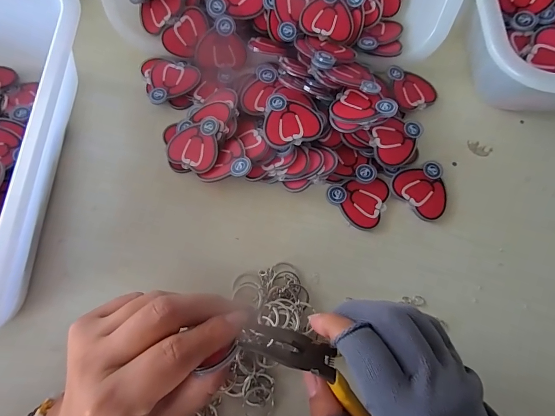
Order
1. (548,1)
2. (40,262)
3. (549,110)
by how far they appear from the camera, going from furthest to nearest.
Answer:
(549,110) → (548,1) → (40,262)

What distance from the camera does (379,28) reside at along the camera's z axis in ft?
1.181

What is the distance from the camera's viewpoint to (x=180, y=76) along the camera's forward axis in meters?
0.343

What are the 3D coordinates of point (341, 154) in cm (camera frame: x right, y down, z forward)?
(5.9, -5.0, 32.6)

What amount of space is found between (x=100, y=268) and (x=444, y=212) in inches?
12.31

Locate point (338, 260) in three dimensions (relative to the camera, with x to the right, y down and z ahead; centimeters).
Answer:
(5.2, 4.5, 30.8)

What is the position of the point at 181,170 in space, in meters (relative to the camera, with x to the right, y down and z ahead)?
(-0.090, -0.036, 0.316)

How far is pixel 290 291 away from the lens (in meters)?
0.286

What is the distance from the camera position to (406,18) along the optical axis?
36.3 centimetres

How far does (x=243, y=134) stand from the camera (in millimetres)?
321

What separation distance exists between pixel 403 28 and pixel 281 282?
0.282 m

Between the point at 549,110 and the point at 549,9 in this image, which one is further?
the point at 549,110

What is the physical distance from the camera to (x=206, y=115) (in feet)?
1.047

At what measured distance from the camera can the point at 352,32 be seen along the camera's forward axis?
344mm

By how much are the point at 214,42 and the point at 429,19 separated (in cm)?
20.6

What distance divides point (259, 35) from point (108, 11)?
6.00 inches

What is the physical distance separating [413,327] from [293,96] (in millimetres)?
220

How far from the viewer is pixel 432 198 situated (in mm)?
320

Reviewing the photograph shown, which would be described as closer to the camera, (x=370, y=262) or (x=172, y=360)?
(x=172, y=360)

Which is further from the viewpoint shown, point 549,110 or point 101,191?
point 549,110

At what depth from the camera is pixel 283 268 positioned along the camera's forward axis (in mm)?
296

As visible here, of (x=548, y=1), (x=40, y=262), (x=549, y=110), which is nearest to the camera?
(x=40, y=262)

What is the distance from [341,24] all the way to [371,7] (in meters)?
0.038
